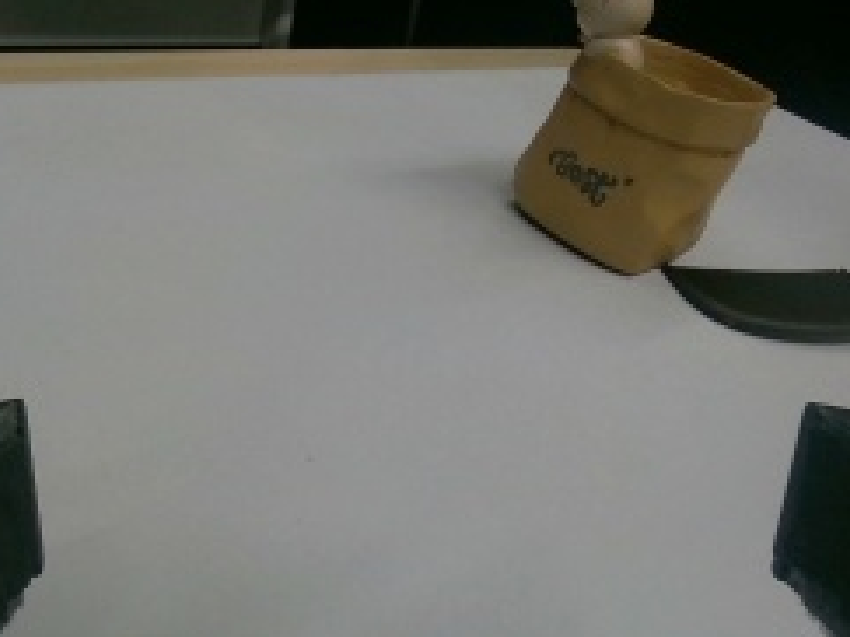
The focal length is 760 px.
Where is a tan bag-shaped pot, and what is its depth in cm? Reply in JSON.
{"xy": [652, 127], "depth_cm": 28.6}
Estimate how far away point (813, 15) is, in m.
1.244
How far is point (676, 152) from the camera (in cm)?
28.7
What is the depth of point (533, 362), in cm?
25.9
